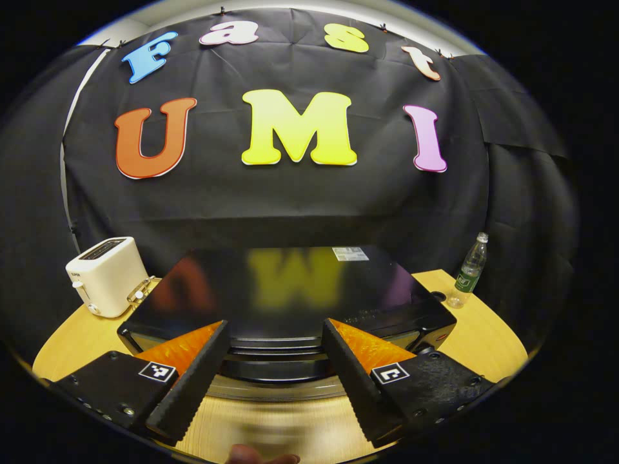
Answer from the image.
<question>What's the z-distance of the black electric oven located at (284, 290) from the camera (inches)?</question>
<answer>7.7 in</answer>
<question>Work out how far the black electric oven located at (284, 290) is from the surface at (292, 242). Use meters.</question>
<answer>0.403 m</answer>
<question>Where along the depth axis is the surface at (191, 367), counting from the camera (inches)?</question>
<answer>2.5 in</answer>
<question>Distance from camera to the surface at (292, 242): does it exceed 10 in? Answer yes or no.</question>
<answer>yes</answer>
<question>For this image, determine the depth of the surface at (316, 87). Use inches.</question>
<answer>19.7 in</answer>
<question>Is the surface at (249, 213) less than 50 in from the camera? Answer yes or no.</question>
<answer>yes</answer>
